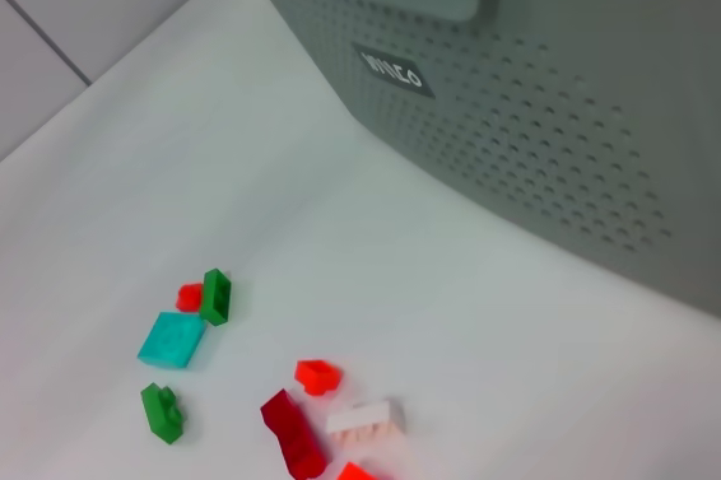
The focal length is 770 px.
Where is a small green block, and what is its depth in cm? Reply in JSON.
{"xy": [215, 283], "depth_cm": 45.0}
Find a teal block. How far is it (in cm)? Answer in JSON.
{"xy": [176, 334], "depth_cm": 44.4}
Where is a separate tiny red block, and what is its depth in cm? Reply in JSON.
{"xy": [320, 377], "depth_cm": 36.4}
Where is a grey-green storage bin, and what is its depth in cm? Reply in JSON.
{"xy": [556, 92], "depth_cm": 24.9}
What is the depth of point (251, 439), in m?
0.378
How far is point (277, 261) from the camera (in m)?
0.457
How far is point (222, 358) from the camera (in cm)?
42.7
